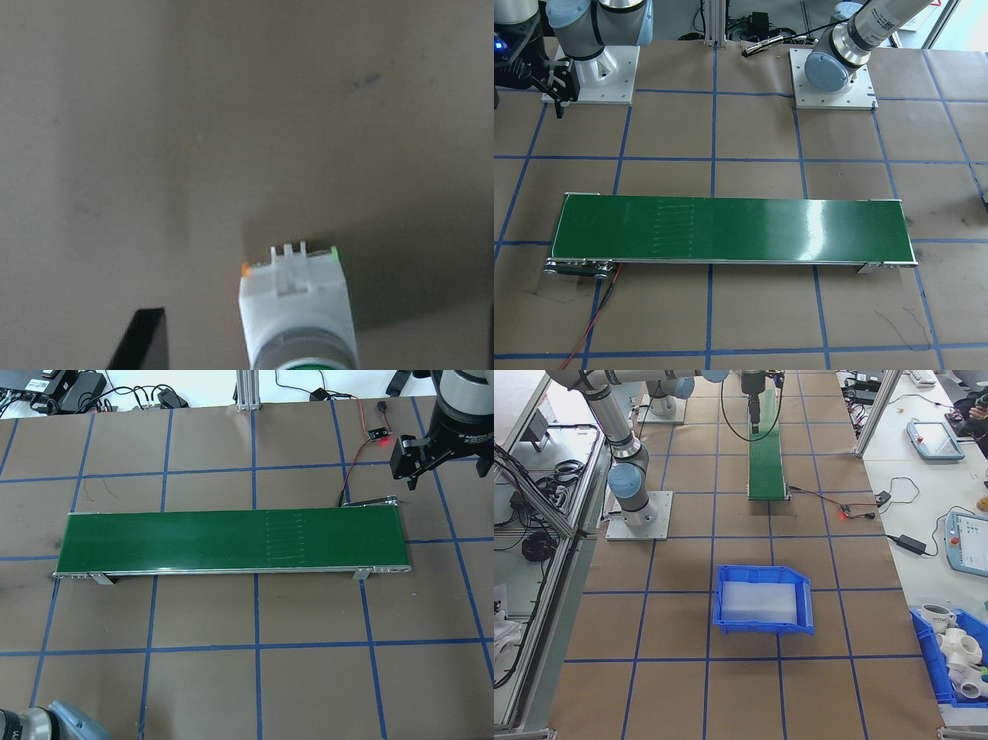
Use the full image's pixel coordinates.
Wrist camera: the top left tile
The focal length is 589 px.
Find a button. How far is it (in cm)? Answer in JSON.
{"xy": [302, 347], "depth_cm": 14.4}
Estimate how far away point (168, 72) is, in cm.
18.5
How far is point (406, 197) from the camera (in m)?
0.194
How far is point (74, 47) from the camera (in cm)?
18.3
